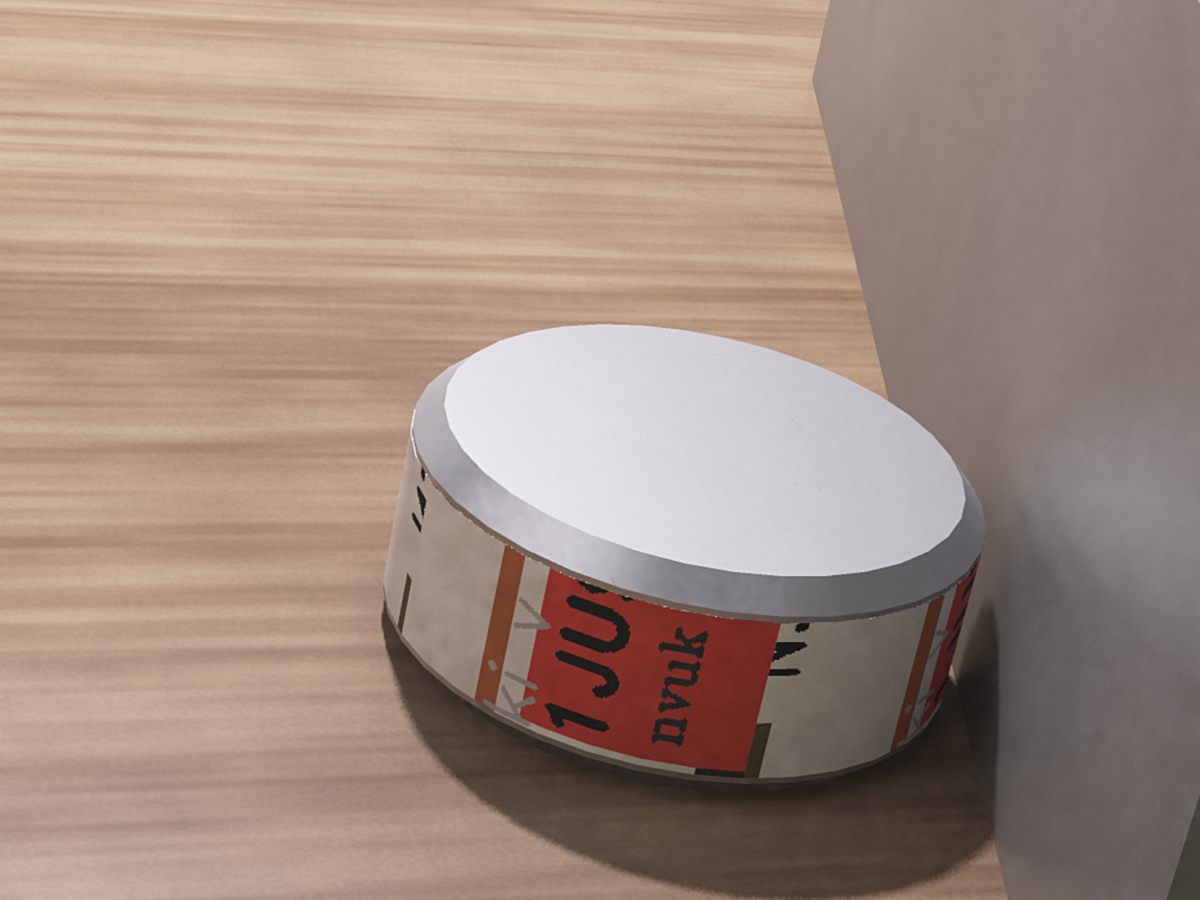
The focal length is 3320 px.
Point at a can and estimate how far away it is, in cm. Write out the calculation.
Pixel: (681, 557)
Edges: (397, 507), (965, 610)
Apparent size = sqrt((965 - 397)^2 + (610 - 507)^2) = 577 px
True size: about 8.2 cm
Depth = focal length * true size / apparent size = 3320 * 8.2 / 577 = 47.2 cm
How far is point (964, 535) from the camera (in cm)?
47.4
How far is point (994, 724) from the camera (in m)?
0.477
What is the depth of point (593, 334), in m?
0.508
